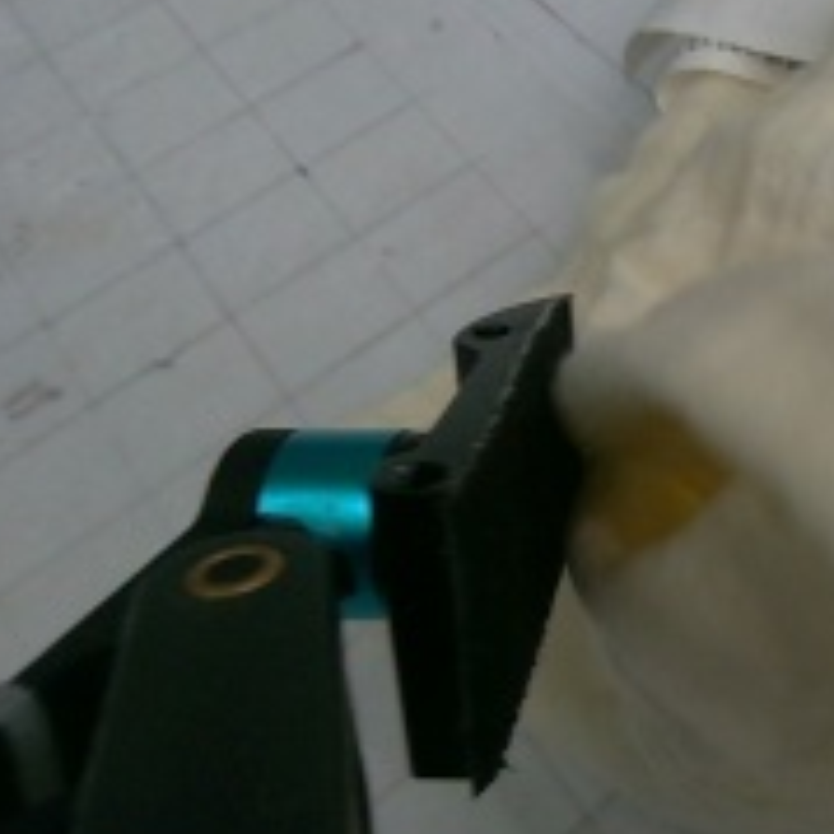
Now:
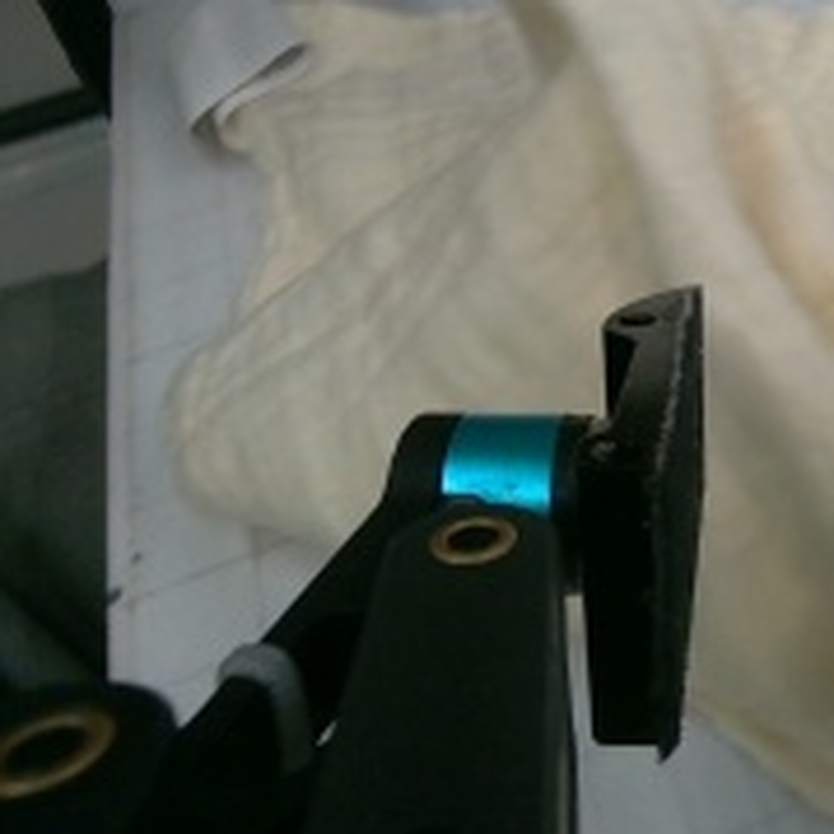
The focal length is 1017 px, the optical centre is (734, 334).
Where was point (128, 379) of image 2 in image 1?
out of view
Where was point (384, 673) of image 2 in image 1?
on the gripper
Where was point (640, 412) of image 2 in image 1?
on the gripper
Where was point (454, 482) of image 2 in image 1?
on the gripper
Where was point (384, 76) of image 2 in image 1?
out of view
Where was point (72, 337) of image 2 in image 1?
out of view
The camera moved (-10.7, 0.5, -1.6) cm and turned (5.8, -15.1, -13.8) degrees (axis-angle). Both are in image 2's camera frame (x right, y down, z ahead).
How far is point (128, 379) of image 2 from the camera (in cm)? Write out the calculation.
Same point in image 1: out of view, so can't triangulate
Depth ≈ 21.5 cm
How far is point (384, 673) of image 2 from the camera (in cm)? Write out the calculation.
Same point in image 1: it moves with the camera, so can't triangulate
Depth ≈ 5.5 cm
